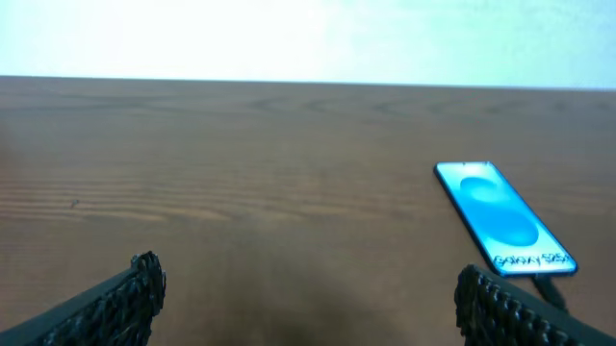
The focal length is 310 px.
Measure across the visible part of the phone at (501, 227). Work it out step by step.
True span ~ 15.7 cm
Endpoints: (446, 162), (541, 273)
Apparent span = sqrt((541 - 446)**2 + (273 - 162)**2) = 146 px
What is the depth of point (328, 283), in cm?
25.5
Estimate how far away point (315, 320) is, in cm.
23.0
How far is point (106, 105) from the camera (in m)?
0.482
